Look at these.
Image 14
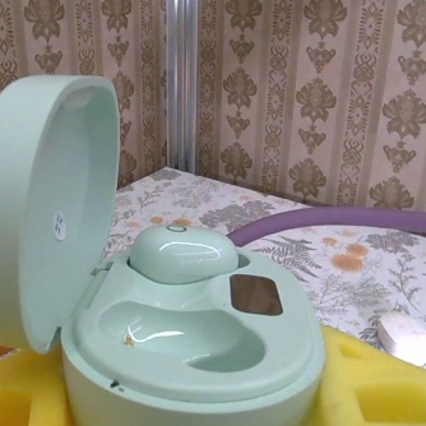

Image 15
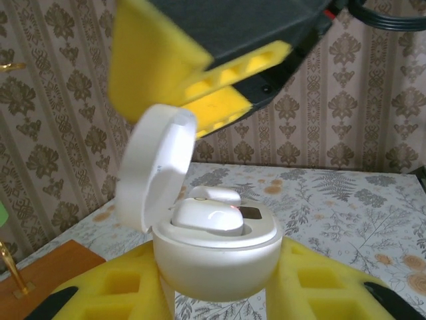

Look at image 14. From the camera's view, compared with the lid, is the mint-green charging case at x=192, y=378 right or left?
right
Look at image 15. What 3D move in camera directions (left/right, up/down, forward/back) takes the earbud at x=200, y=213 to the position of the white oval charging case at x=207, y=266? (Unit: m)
right 0.002 m, down 0.011 m, back 0.008 m
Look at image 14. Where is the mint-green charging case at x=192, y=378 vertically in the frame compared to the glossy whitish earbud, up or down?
down
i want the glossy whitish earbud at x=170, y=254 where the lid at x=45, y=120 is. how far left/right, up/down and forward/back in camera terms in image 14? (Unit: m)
left 0.015 m, up 0.021 m, back 0.025 m
